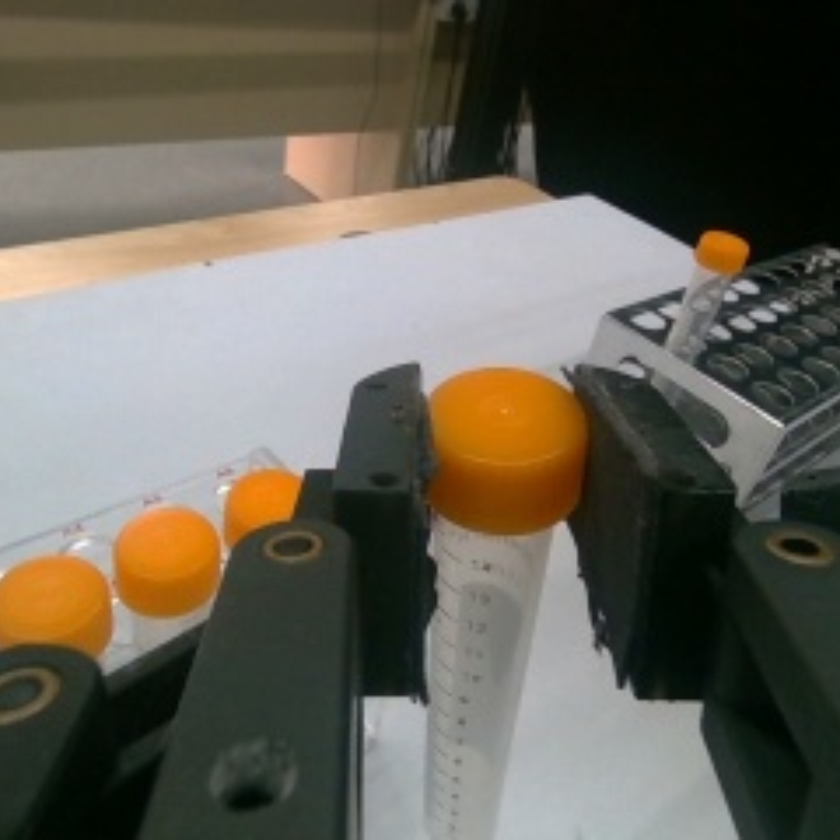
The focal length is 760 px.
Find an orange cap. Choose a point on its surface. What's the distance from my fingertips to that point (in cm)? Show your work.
Where the fingertips would meet: at (486, 433), depth ≈ 11.2 cm
Orange cap: at (169, 537), depth ≈ 15.4 cm
Forward = object depth - fingertip depth = 15.4 - 11.2 = 4.2 cm
Right of the fingertips ≈ -6.1 cm
Down from the fingertips ≈ 2.2 cm
Straight-line distance = √(forward² + right² + down²) = √(4.2² + (-6.1)² + 2.2²) = 7.7 cm
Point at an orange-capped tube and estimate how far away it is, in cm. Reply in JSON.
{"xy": [50, 593], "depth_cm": 13.9}
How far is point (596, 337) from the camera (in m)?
0.382
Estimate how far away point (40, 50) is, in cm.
138.0
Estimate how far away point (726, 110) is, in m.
1.229
